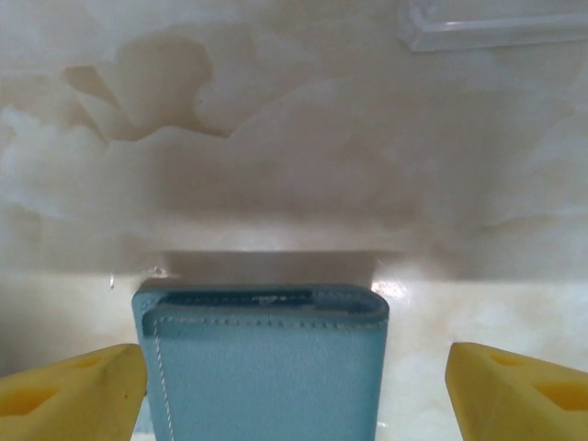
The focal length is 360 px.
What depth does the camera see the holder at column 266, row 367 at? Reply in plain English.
Somewhere near 10.5 centimetres.
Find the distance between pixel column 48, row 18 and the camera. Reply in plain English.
The depth is 9.2 centimetres.
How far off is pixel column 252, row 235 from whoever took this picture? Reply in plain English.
Estimated at 11.1 centimetres.
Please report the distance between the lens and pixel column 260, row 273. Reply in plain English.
About 11.6 centimetres from the camera.
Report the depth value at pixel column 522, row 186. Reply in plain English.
Roughly 10.4 centimetres from the viewpoint.
